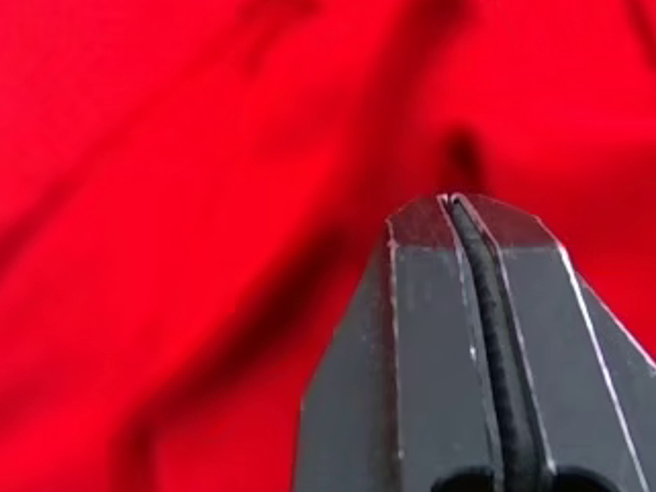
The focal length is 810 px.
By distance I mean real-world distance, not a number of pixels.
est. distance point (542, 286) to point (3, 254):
76 mm
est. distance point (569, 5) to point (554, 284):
81 mm
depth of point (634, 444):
61 mm
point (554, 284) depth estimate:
71 mm
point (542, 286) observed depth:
71 mm
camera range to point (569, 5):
135 mm
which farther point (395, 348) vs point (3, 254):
Point (3, 254)
